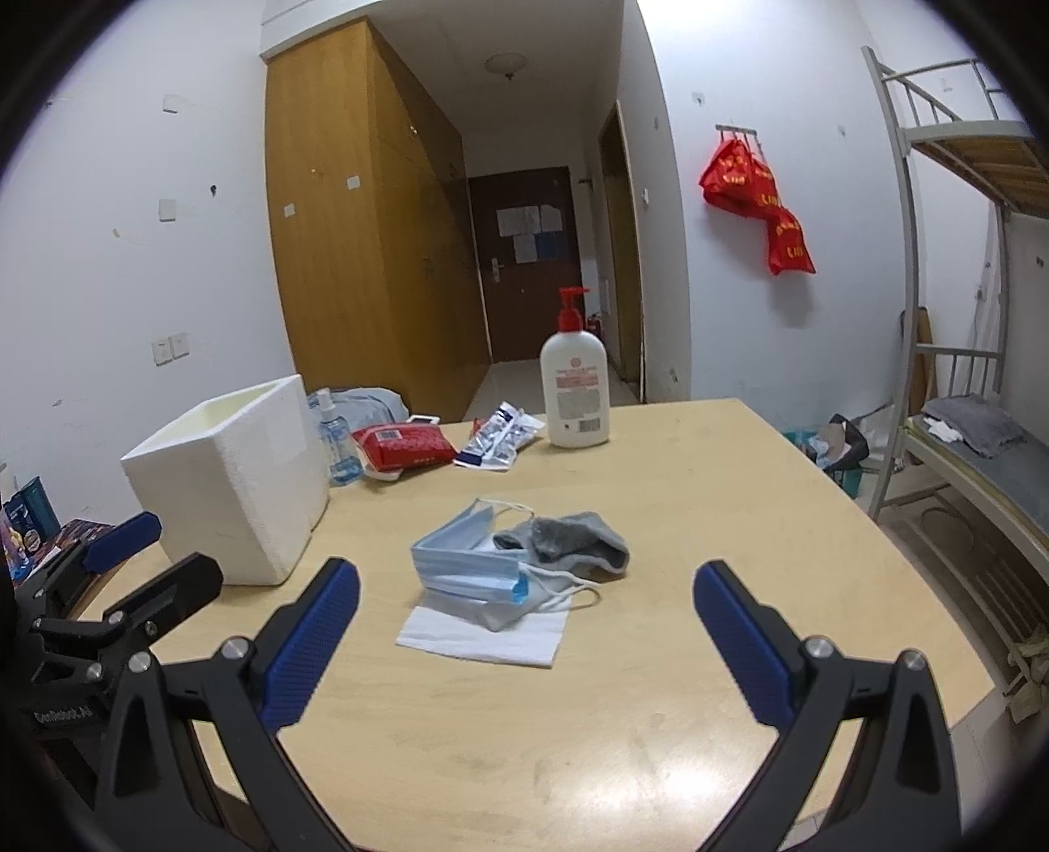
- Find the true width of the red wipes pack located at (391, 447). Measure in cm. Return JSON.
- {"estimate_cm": 5.9}
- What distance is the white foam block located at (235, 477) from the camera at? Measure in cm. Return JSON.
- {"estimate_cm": 27.5}
